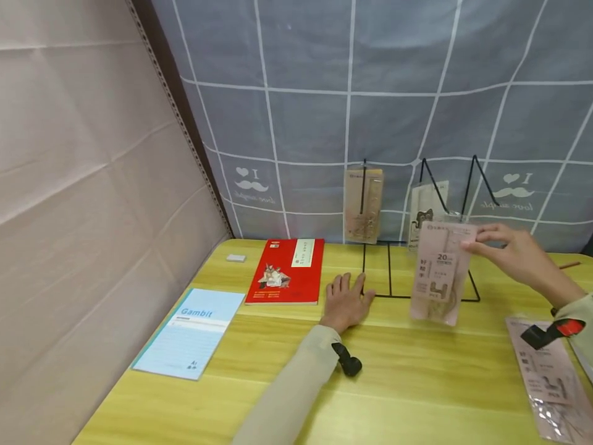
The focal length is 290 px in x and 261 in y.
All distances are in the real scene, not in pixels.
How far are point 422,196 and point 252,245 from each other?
50.6 cm

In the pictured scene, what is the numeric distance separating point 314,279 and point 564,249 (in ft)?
2.102

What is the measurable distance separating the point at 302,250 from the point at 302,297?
169 mm

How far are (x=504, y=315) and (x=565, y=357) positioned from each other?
0.381 feet

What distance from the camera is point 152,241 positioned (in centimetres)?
66.8

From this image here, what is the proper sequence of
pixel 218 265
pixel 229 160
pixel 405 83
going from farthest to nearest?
pixel 218 265 → pixel 229 160 → pixel 405 83

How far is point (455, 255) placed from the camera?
0.439 metres

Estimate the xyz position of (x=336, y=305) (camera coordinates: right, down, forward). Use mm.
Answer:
(82, 187, 579)

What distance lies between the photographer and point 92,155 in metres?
0.513

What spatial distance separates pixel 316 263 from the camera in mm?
742

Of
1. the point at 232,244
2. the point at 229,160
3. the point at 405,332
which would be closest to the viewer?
the point at 405,332

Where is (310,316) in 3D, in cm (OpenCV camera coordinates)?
(3.1, 22.4, 61.6)

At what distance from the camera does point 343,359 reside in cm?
48.8

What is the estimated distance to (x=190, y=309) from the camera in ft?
2.252

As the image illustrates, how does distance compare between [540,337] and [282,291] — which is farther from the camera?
[282,291]

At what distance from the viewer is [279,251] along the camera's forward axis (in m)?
0.804

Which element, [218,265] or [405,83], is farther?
[218,265]

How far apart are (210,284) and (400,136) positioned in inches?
22.88

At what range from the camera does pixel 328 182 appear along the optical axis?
663 mm

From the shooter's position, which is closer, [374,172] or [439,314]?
[439,314]

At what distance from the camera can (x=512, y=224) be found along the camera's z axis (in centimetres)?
64.6

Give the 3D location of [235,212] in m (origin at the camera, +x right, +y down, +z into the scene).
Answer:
(-0.172, -0.031, 0.849)

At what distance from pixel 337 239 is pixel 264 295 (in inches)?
10.42
